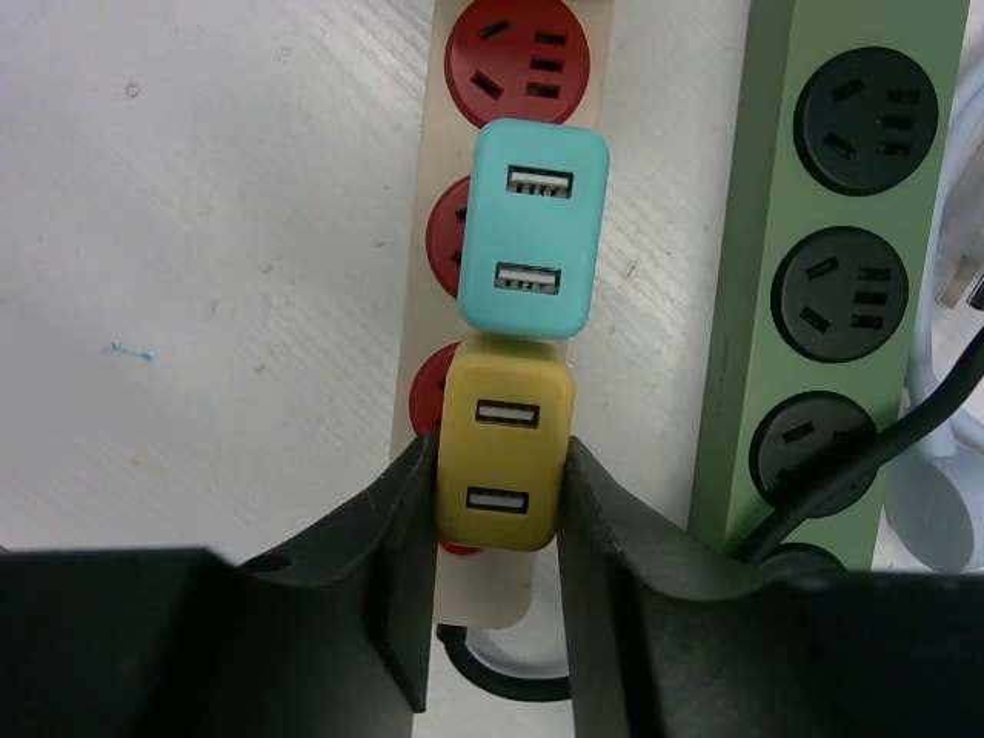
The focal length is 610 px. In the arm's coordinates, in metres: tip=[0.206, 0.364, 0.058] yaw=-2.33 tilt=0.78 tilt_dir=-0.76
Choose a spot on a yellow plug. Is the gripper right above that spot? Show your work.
Yellow plug: pixel (501, 446)
Spot straight below the gripper: (498, 451)
Gap right in the picture ≈ 0.001 m
Gap up in the picture ≈ 0.006 m
Picture right, in the arm's axes = (cos(yaw), sin(yaw)) = (cos(-2.33), sin(-2.33)) = (-0.688, -0.725)
Picture up, in the arm's axes = (-sin(yaw), cos(yaw)) = (0.725, -0.688)
Move = gap right * picture right + gap up * picture up = 0.001 * (-0.688, -0.725) + 0.006 * (0.725, -0.688) = (0.004, -0.005) m
Target = tip + move = (0.206, 0.364) + (0.004, -0.005) = (0.210, 0.359) m
Distance to move = sqrt(0.004^2 + (-0.005)^2) = 0.006 m
Lined up (within 0.02 m)? 0.006 < 0.02, so yes
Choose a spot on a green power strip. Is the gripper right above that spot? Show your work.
Green power strip: pixel (823, 262)
Spot straight below the gripper: (498, 451)
Gap right in the picture ≈ 0.087 m
Gap up in the picture ≈ 0.048 m
Picture right, in the arm's axes = (cos(yaw), sin(yaw)) = (cos(-2.33), sin(-2.33)) = (-0.688, -0.725)
Picture up, in the arm's axes = (-sin(yaw), cos(yaw)) = (0.725, -0.688)
Move = gap right * picture right + gap up * picture up = 0.087 * (-0.688, -0.725) + 0.048 * (0.725, -0.688) = (-0.025, -0.096) m
Target = tip + move = (0.206, 0.364) + (-0.025, -0.096) = (0.181, 0.268) m
Distance to move = sqrt((-0.025)^2 + (-0.096)^2) = 0.099 m
Lined up (within 0.02 m)? 0.099 >= 0.02, so no
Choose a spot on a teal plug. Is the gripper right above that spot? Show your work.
Teal plug: pixel (534, 231)
Spot straight below the gripper: (498, 451)
Gap right in the picture ≈ 0.007 m
Gap up in the picture ≈ 0.048 m
Picture right, in the arm's axes = (cos(yaw), sin(yaw)) = (cos(-2.33), sin(-2.33)) = (-0.688, -0.725)
Picture up, in the arm's axes = (-sin(yaw), cos(yaw)) = (0.725, -0.688)
Move = gap right * picture right + gap up * picture up = 0.007 * (-0.688, -0.725) + 0.048 * (0.725, -0.688) = (0.030, -0.038) m
Target = tip + move = (0.206, 0.364) + (0.030, -0.038) = (0.236, 0.326) m
Distance to move = sqrt(0.030^2 + (-0.038)^2) = 0.048 m
Lined up (within 0.02 m)? 0.048 >= 0.02, so no
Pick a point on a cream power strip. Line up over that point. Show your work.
Cream power strip: pixel (515, 62)
Spot straight below the gripper: (498, 451)
Gap right in the picture ≈ 0.004 m
Gap up in the picture ≈ 0.096 m
Picture right, in the arm's axes = (cos(yaw), sin(yaw)) = (cos(-2.33), sin(-2.33)) = (-0.688, -0.725)
Picture up, in the arm's axes = (-sin(yaw), cos(yaw)) = (0.725, -0.688)
Move = gap right * picture right + gap up * picture up = 0.004 * (-0.688, -0.725) + 0.096 * (0.725, -0.688) = (0.067, -0.069) m
Target = tip + move = (0.206, 0.364) + (0.067, -0.069) = (0.273, 0.295) m
Distance to move = sqrt(0.067^2 + (-0.069)^2) = 0.096 m
Lined up to begin with (within 0.02 m)? 0.096 >= 0.02, so no
